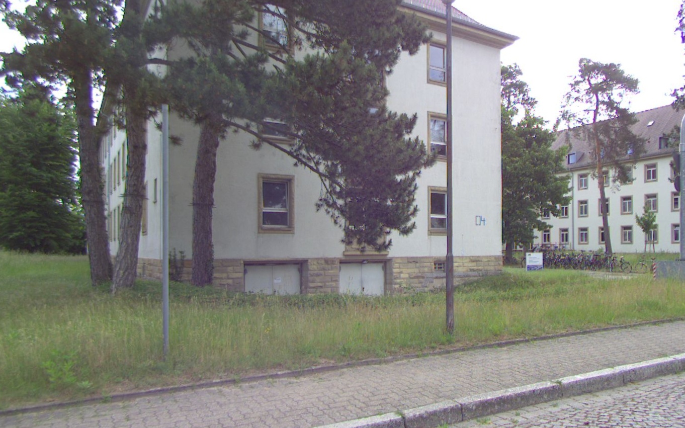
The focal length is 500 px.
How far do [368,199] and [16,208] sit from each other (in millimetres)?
40547

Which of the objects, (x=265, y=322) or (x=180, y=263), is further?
(x=180, y=263)

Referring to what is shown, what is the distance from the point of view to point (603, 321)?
8656 millimetres

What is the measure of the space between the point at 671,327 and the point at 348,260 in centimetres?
1446

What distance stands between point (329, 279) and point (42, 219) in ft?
119

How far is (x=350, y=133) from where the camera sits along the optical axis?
36.7 ft

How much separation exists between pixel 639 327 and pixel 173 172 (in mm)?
15112

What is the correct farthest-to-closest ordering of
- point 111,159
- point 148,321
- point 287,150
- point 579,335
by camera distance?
point 111,159, point 287,150, point 579,335, point 148,321

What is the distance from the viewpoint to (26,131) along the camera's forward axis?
42.7 metres

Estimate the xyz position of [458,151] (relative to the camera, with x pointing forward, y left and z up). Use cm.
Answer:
(2474, -582, 301)

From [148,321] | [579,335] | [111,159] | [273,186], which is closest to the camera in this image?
[148,321]

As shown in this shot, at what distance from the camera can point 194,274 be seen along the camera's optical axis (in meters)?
14.6

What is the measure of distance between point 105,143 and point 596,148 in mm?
47047

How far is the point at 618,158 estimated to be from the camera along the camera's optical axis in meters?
61.1

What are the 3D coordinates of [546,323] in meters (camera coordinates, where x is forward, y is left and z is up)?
(8.19, -3.45, -1.77)

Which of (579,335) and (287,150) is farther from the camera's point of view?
(287,150)

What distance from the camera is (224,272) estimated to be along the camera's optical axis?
734 inches

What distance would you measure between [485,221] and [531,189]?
44.1 feet

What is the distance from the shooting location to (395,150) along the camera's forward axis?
980cm

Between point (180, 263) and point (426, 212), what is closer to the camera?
point (180, 263)

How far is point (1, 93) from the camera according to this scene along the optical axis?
30.1 feet

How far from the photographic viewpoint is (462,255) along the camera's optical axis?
80.4 feet

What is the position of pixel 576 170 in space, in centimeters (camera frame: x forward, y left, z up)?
(6632, -3150, 561)
